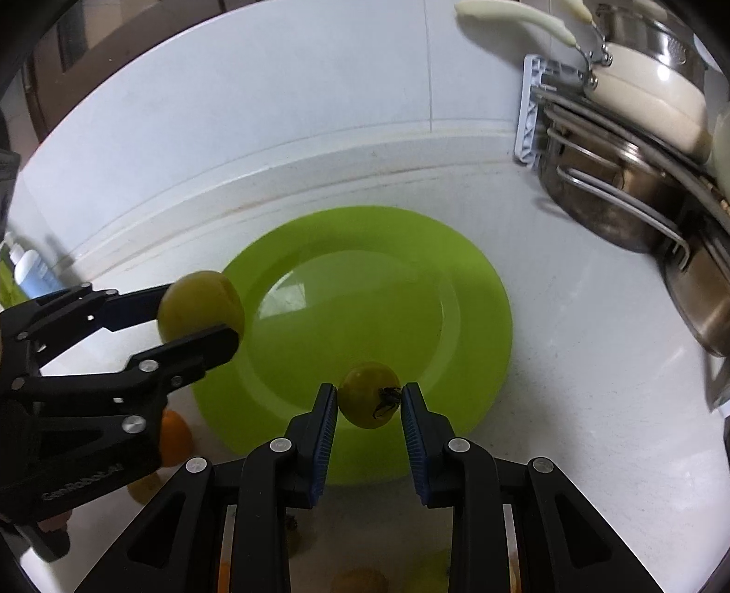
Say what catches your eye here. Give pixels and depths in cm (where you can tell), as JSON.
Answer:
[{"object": "blue-and-white bottle", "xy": [31, 269]}, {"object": "small yellow-green fruit", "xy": [368, 400], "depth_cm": 11.3}]

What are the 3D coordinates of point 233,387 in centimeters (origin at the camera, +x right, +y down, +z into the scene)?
(-8.3, 5.6, 16.0)

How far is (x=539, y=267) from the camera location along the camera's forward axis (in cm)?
21.1

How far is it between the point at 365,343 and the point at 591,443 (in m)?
0.163

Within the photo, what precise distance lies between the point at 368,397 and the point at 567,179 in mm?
230

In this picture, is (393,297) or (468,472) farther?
(393,297)

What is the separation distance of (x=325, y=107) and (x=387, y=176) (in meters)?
0.114

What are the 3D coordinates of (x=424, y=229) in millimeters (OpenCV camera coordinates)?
(48, -55, 225)

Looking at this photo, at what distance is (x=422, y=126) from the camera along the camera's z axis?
30.5cm

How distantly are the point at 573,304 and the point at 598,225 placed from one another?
12.3 centimetres

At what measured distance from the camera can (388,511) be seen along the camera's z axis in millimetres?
117

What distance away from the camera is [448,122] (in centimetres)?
30.5

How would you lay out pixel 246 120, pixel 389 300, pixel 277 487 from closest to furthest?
pixel 277 487
pixel 389 300
pixel 246 120

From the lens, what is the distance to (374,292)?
0.205 metres

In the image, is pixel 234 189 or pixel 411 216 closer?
pixel 411 216

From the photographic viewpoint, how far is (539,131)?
27.5cm

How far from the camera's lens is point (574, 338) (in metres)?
0.165

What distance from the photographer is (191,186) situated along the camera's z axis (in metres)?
0.292
